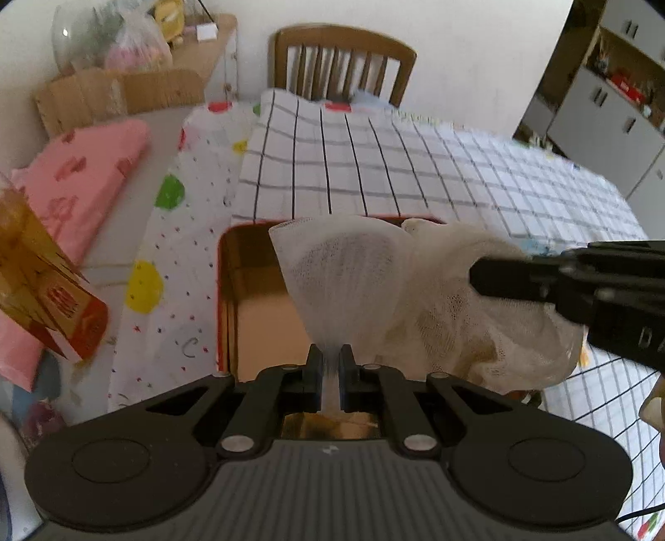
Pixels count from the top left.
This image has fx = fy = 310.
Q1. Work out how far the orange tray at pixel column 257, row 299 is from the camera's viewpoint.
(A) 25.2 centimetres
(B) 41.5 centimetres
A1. (A) 25.2 centimetres

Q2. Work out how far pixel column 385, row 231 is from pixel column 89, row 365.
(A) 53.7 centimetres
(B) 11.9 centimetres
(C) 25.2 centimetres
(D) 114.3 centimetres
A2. (C) 25.2 centimetres

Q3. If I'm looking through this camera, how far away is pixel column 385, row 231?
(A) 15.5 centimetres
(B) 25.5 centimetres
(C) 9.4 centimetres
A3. (A) 15.5 centimetres

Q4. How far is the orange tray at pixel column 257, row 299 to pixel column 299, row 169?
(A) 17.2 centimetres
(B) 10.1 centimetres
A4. (A) 17.2 centimetres

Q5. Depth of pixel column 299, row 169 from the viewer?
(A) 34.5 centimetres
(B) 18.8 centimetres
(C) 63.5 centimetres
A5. (A) 34.5 centimetres

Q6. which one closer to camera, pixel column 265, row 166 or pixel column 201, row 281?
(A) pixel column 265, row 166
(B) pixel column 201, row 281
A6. (B) pixel column 201, row 281

